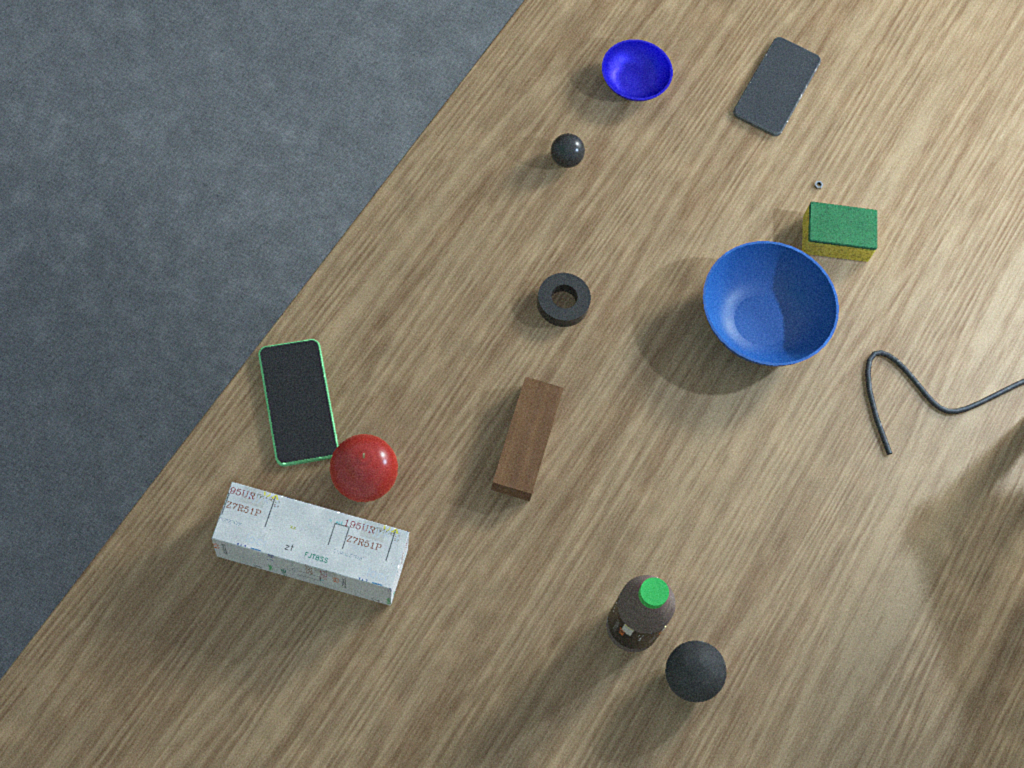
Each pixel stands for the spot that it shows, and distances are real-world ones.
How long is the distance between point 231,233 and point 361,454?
1.243 m

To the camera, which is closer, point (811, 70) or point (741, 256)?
point (741, 256)

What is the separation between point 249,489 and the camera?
5.575ft

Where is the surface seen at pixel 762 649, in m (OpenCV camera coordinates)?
(0.281, 0.298, 1.750)

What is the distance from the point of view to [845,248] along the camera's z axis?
6.329 feet

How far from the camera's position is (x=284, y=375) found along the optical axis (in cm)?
182.0

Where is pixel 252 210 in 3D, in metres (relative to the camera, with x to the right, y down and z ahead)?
(-0.480, -0.321, 2.885)

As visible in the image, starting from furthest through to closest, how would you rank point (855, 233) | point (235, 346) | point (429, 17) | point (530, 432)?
point (429, 17) → point (235, 346) → point (855, 233) → point (530, 432)

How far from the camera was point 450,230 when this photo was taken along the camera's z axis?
1.923m

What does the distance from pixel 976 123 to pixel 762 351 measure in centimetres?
46.3

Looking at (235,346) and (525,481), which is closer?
(525,481)

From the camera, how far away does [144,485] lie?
2.662m

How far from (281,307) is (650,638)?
1.330m

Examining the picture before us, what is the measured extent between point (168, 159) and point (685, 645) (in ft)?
5.363

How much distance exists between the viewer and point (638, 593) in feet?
5.351

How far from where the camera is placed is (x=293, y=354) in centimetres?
183.1

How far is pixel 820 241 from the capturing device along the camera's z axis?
192.0 centimetres

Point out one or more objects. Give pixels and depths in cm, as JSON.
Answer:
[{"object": "bowl", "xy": [770, 303], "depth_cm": 191.8}, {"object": "block", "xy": [527, 439], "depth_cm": 179.4}]
